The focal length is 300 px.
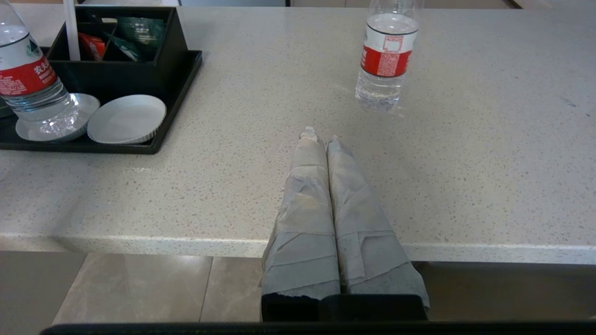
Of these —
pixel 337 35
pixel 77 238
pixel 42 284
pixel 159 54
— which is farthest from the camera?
pixel 42 284

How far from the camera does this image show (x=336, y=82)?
49.1 centimetres

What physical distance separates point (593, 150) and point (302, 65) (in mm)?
438

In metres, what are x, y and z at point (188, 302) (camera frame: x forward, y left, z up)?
(1.047, 0.385, -0.473)

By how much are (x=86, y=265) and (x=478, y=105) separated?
1357 mm

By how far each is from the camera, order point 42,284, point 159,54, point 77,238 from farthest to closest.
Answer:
point 42,284 → point 159,54 → point 77,238

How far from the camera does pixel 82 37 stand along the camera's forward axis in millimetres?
442

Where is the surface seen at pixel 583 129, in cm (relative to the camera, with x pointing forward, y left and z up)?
(42.2, -40.8, 5.6)

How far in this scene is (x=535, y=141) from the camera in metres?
0.406

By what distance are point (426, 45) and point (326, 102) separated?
0.267 meters

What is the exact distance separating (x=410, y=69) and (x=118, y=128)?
0.470 metres

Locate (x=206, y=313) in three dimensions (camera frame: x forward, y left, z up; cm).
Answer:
(102.4, 31.5, -50.0)

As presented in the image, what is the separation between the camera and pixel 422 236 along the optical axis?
12.42 inches

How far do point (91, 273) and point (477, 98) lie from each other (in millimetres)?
1332

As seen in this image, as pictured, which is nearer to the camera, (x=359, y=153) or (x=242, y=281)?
(x=359, y=153)

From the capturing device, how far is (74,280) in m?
1.080

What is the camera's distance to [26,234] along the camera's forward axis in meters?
0.316

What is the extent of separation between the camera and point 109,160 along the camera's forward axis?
38.5 cm

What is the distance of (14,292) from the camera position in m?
1.003

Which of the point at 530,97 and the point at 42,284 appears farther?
the point at 42,284

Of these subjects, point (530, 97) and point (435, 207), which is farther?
point (530, 97)

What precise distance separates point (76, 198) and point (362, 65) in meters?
0.402

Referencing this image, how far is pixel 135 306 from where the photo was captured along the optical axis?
1.037m
